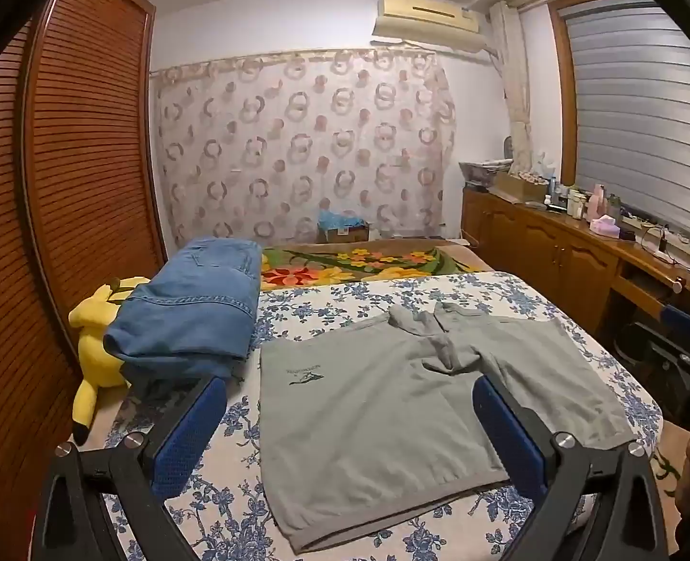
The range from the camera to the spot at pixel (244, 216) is 2.136 m.
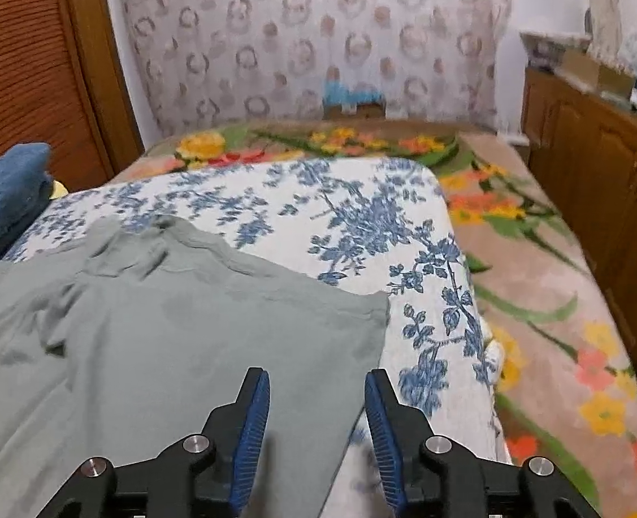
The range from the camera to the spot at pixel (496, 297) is 0.581 m.
